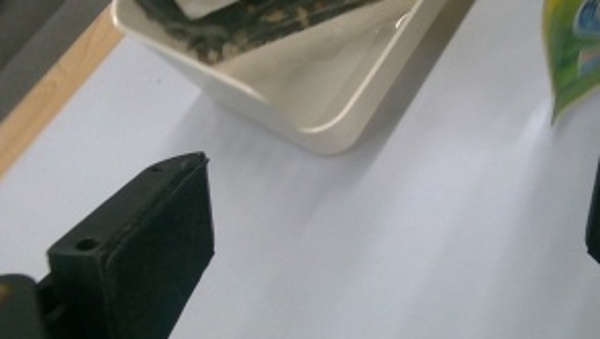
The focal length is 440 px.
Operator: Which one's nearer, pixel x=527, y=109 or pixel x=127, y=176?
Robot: pixel x=527, y=109
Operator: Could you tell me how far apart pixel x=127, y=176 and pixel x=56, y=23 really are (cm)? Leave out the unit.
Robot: 133.7
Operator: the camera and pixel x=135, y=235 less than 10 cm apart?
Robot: yep
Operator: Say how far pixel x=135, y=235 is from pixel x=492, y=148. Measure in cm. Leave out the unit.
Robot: 22.4
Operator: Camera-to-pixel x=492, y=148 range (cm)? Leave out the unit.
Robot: 24.7
